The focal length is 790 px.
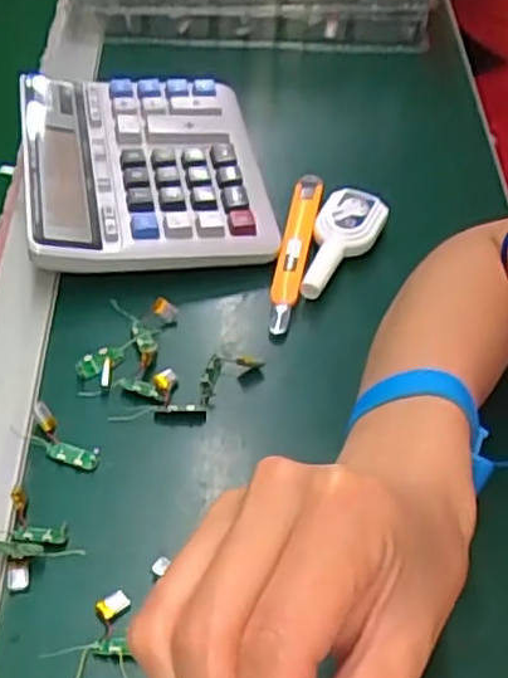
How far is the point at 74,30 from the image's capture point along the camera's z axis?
0.675 m

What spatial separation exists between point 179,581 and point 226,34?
0.570 meters

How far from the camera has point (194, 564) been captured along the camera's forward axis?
0.203 m

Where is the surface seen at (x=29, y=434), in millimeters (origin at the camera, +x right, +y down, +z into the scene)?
(-121, 52, 417)

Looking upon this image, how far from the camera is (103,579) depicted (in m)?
0.367

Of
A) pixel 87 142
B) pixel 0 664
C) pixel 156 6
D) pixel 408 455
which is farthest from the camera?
pixel 156 6

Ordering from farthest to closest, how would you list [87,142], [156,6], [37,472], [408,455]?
[156,6], [87,142], [37,472], [408,455]

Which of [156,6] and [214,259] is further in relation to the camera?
[156,6]

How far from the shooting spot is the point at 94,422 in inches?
16.89

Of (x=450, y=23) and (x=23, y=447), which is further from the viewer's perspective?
(x=450, y=23)

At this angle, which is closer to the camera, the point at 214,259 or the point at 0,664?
the point at 0,664

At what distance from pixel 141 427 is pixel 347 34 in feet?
1.338

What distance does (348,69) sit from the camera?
2.278ft

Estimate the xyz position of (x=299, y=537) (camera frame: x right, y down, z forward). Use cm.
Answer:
(1.1, 4.8, 18.7)

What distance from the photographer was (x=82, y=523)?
0.387m

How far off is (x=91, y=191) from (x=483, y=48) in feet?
2.522

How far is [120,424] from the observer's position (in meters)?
0.430

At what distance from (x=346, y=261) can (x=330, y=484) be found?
331 millimetres

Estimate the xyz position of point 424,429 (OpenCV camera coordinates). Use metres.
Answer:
(0.061, 0.033, 0.286)

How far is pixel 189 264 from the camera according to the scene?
495 mm

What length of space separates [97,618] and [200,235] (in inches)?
9.51

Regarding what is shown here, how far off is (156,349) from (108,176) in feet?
0.434

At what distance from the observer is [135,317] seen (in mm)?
474
